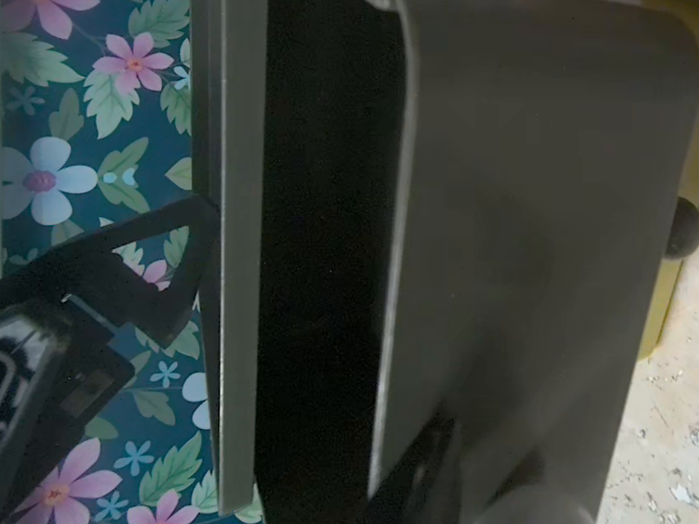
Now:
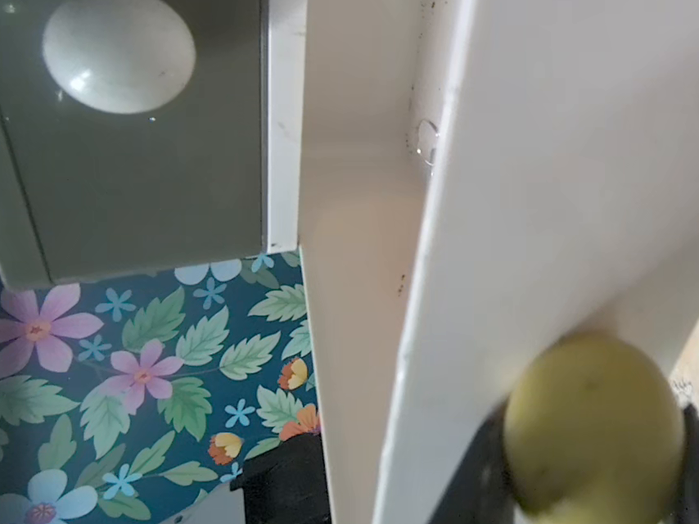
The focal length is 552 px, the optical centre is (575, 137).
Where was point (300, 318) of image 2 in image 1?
hidden
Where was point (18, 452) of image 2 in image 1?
out of view
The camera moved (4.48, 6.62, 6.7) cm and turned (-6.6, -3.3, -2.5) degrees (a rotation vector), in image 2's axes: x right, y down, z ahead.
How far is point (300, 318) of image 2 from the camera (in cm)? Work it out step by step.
Same point in image 1: hidden, so can't triangulate
Depth ~ 75.6 cm
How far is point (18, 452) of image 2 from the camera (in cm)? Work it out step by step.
Same point in image 1: out of view, so can't triangulate
Depth ~ 60.5 cm
